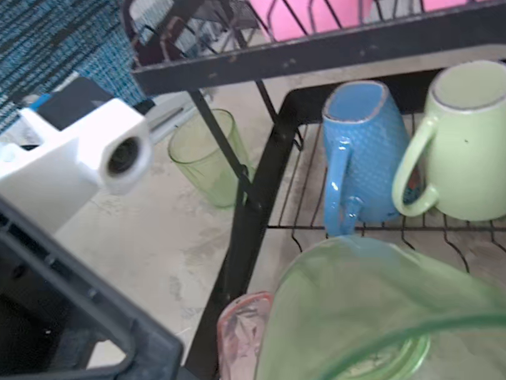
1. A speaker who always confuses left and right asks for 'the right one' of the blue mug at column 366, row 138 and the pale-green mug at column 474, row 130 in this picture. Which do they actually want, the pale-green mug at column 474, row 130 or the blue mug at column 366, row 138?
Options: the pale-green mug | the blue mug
the blue mug
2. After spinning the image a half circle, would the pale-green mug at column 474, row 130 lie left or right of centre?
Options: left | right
left
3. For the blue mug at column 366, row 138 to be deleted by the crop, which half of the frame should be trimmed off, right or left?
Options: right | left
right
